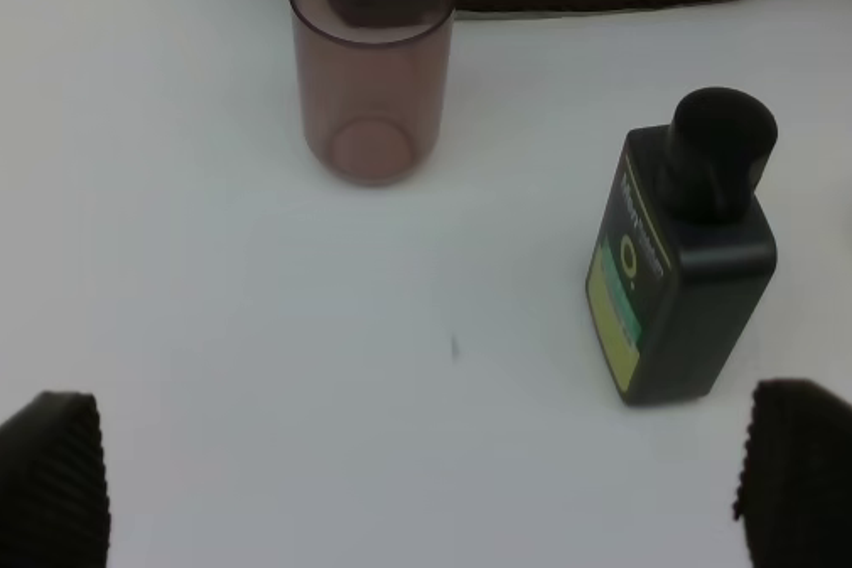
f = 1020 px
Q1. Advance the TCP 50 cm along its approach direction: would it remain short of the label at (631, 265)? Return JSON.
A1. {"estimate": false}

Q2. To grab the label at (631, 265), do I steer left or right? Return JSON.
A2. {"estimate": "right"}

